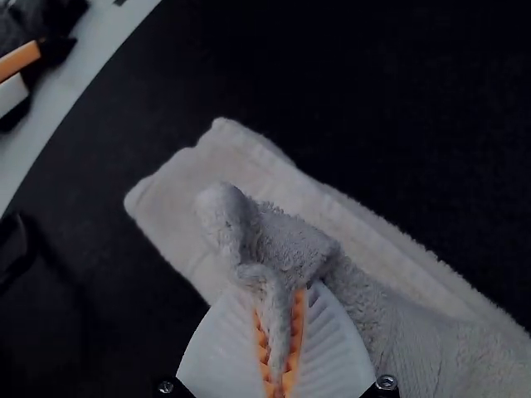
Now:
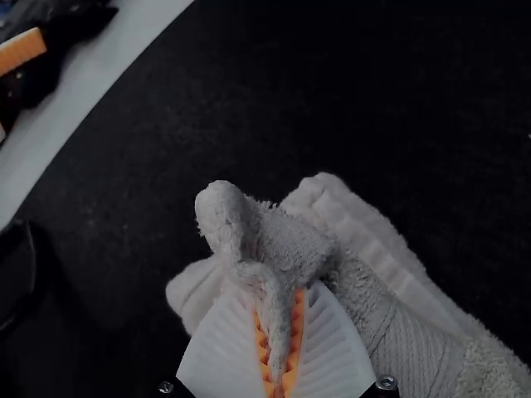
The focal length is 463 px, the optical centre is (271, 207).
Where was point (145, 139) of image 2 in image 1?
[108, 129]
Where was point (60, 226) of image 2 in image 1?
[44, 210]
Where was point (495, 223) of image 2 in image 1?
[348, 128]
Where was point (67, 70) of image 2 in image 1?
[38, 94]
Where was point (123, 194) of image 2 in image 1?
[94, 171]
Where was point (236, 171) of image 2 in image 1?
[175, 135]
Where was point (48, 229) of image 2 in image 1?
[34, 215]
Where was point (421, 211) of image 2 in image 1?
[296, 131]
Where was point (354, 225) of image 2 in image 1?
[245, 139]
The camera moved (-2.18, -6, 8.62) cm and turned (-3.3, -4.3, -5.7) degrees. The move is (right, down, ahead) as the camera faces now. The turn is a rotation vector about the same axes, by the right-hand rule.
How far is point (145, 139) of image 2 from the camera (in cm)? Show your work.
Match in image 1: (108, 129)
Lens distortion: too large to triangulate
Depth by eye ≈ 32.0 cm
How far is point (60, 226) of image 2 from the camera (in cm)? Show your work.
Match in image 1: (44, 210)
Lens distortion: too large to triangulate
Depth by eye ≈ 35.1 cm
